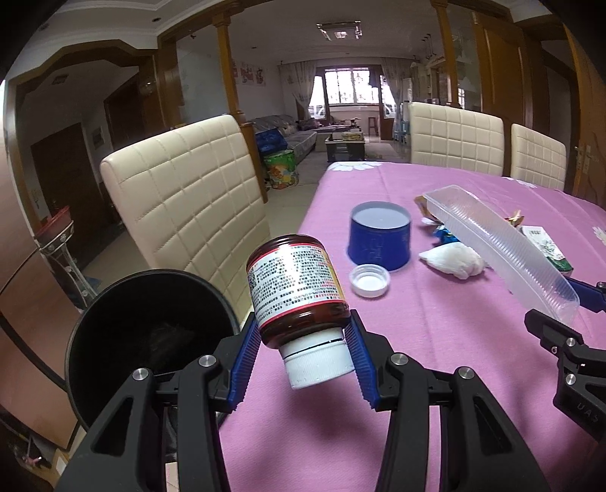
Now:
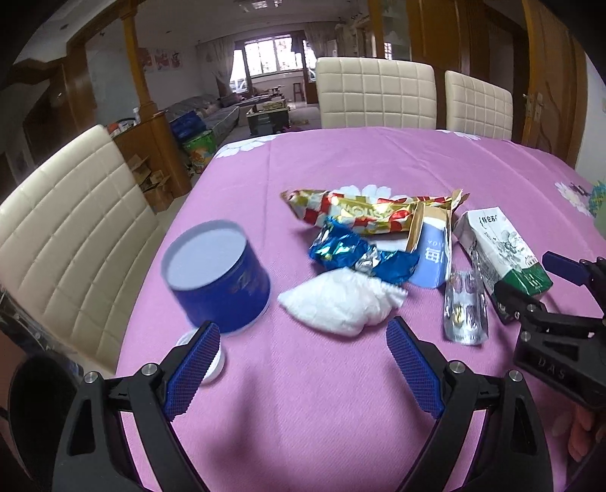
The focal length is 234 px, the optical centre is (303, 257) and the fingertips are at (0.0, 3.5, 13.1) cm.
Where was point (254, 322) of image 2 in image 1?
[403, 268]
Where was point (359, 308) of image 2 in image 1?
[470, 260]
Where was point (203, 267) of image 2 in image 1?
[383, 222]
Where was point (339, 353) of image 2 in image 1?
[457, 287]
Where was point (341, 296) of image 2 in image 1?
[460, 253]
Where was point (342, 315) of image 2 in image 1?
[461, 263]
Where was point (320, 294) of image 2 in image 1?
[447, 252]
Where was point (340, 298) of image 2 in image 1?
[459, 254]
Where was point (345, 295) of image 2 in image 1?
[462, 252]
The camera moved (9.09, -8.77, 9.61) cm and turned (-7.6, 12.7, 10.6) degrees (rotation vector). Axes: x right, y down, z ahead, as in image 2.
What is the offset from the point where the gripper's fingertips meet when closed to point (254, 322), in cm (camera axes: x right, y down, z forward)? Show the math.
Same point in image 1: (403, 268)
Lens distortion: small
Corrected for the turn = (403, 268) rotated by (7.6, -12.7, -10.6) degrees = (344, 224)
Shift in y = 224 - 322 = -98 px
Pixels from centre = 224 - 257 = -33 px
Depth = (focal length × move down - pixels from centre × move ahead) / shift = (234 × (-8.77) - (-33) × 9.61) / (-98) = (-2052.18 - (-317.13)) / (-98) = -1735.05 / (-98) = 17.7 cm
Right of the camera ≈ -3.9 cm
Down from the camera ≈ 5.1 cm
From the fingertips = (right, down, depth) - fingertips = (-3.9, 5.1, 17.7) - (0.0, 3.5, 13.1) = (-3.9, 1.6, 4.6) cm
Between the fingers? no
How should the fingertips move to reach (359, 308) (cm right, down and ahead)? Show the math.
Same point in image 1: (470, 260)
Lens distortion: too large to triangulate
Estimated depth ≈ 14.2 cm
Right of the camera = (x - centre x) × depth / focal length = (359 - 303) × 14.2 / 234 = 3.4 cm
Down from the camera = (y - centre y) × depth / focal length = (308 - 257) × 14.2 / 234 = 3.1 cm
From the fingertips = (right, down, depth) - fingertips = (3.4, 3.1, 14.2) - (0.0, 3.5, 13.1) = (3.4, -0.4, 1.1) cm
Between the fingers? maybe
